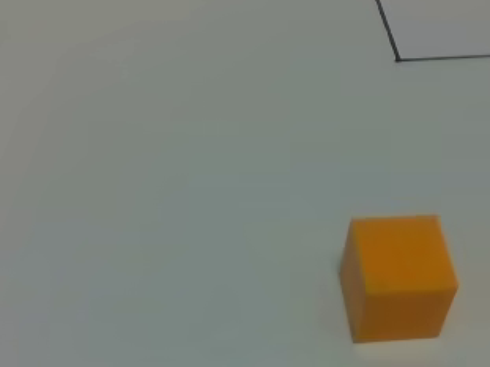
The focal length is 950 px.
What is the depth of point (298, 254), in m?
0.448
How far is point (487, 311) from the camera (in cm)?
43.9
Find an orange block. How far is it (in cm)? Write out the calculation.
Pixel: (396, 273)
Opposite edges: (395, 218), (403, 339)
Span in pixels = √((403 − 395)² + (339 − 218)²) = 121 px
Actual span ≈ 5.3 cm
Depth = focal length × actual span / span in pixels = 950 × 5.3 / 121 = 41.6 cm
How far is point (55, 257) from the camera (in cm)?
43.1
